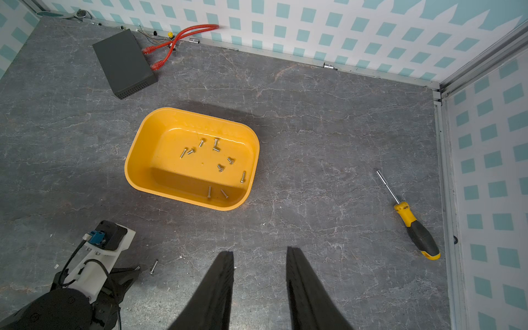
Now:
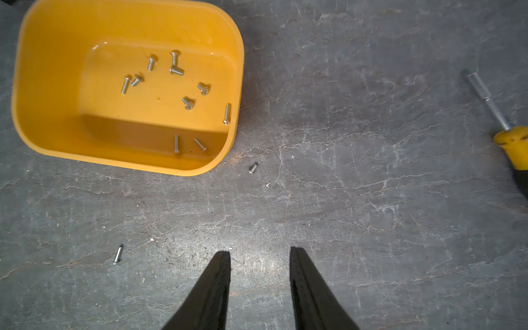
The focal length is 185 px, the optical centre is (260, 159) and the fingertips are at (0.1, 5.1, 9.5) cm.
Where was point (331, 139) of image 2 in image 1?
[304, 198]
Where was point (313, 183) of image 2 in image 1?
[292, 225]
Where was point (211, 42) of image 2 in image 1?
[238, 136]
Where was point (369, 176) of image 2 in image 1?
[326, 224]
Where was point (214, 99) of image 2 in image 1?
[236, 168]
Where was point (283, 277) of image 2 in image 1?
[270, 292]
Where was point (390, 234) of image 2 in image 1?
[340, 264]
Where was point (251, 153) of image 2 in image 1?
[255, 202]
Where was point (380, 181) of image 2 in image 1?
[332, 227]
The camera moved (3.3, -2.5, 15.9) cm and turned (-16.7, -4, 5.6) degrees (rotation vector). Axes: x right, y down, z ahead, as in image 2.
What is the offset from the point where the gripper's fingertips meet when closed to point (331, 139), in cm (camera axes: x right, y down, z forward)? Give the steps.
Same point in image 1: (304, 198)
Lens distortion: small
Without the rotation = (304, 198) rotated by (16.7, 4, -5.6) degrees = (318, 139)
Disparity in x = 318 - 331 = -13 px
Pixels from centre = 318 - 260 = 58 px
Depth = (focal length * move right - pixels from centre * move ahead) / disparity = (185 * 3.3 - 58 * 15.9) / (-13) = (610.5 - 922.2) / (-13) = -311.7 / (-13) = 24.0 cm
Right of the camera = (x - centre x) * depth / focal length = (331 - 260) * 24.0 / 185 = 9.2 cm
Down from the camera = (y - centre y) * depth / focal length = (139 - 159) * 24.0 / 185 = -2.6 cm
From the fingertips = (right, down, depth) - fingertips = (9.2, -2.6, 24.0) - (0.1, 5.1, 9.5) = (9.1, -7.7, 14.5) cm
Between the fingers? no
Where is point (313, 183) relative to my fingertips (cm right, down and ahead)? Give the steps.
Same point in image 1: (292, 225)
Lens distortion: small, but non-square pixels can throw off triangulation
Depth by eye: about 24.4 cm
Right of the camera: about 7.0 cm
Down from the camera: about 2.9 cm
From the fingertips = (right, down, depth) - fingertips = (7.0, 2.9, 24.4) - (0.1, 5.1, 9.5) = (6.9, -2.2, 14.9) cm
Between the fingers? no
